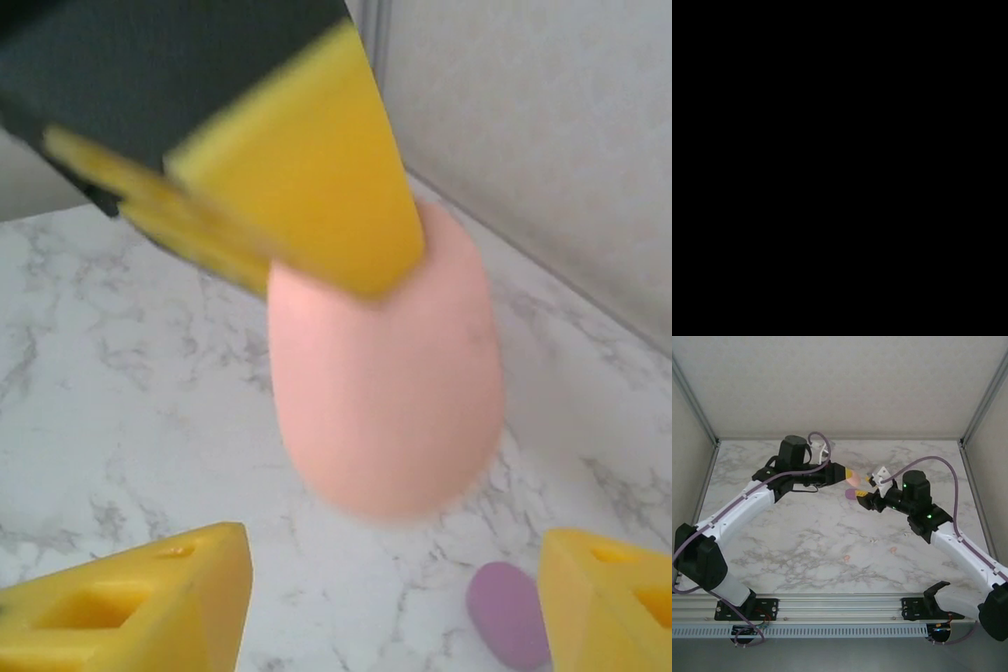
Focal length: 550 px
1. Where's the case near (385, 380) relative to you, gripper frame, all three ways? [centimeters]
To get to the case near (385, 380): 0.2 cm left, 2.8 cm up and 0.7 cm forward.
